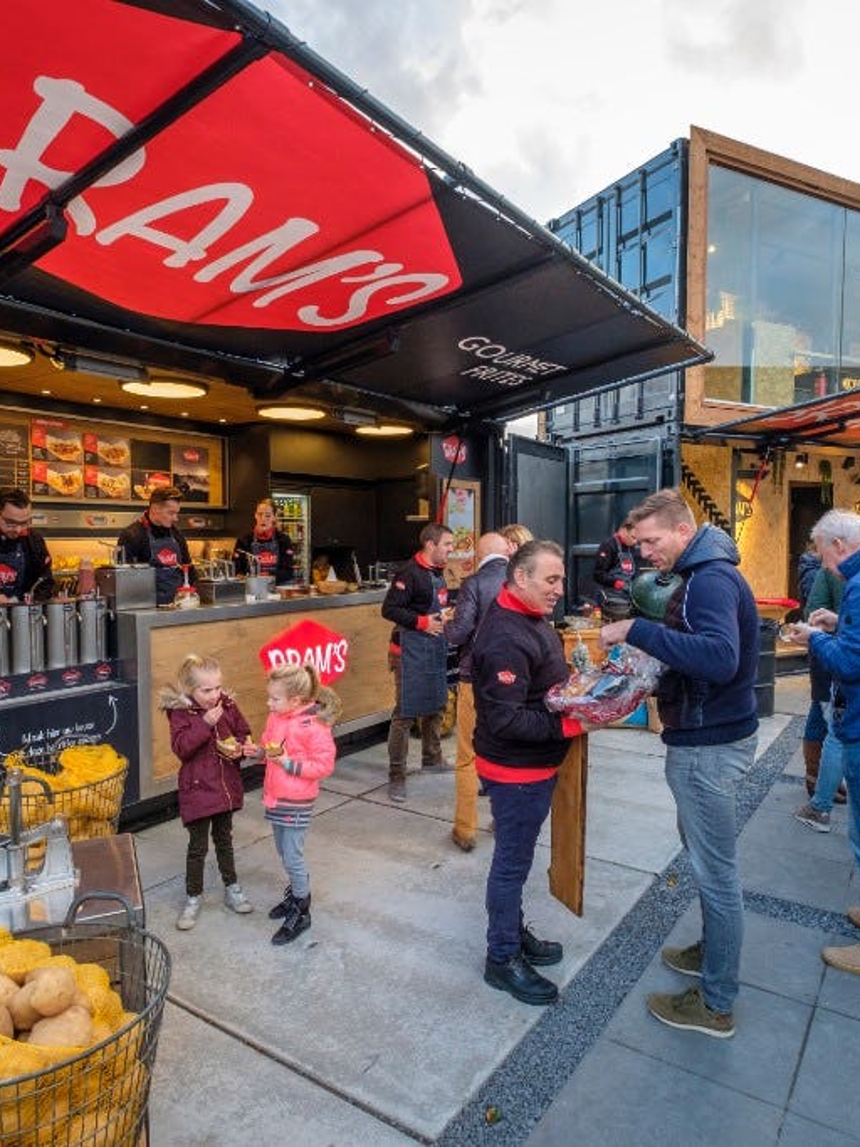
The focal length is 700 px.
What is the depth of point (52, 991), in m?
1.542
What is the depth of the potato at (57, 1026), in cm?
147.1
